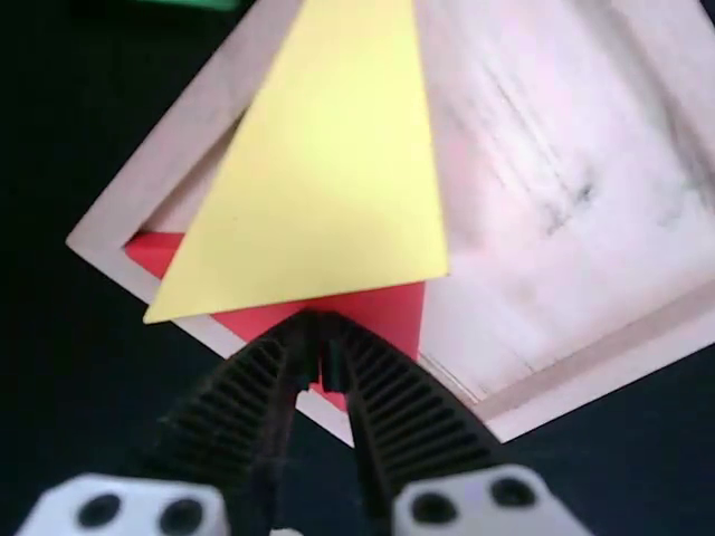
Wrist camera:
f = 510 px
<question>Depth reading at pixel (703, 300)?</question>
<answer>about 11.7 centimetres</answer>
<question>In the actual world, pixel (428, 359) is how far from the square wooden tray at (592, 373)?</question>
<answer>about 4.1 centimetres</answer>
<question>Estimate the true distance between pixel (480, 156) and pixel (698, 112).</question>
<answer>about 4.0 centimetres</answer>
<question>Tell me the distance between the camera and the square wooden tray at (592, 373).</question>
<answer>about 12.8 centimetres</answer>
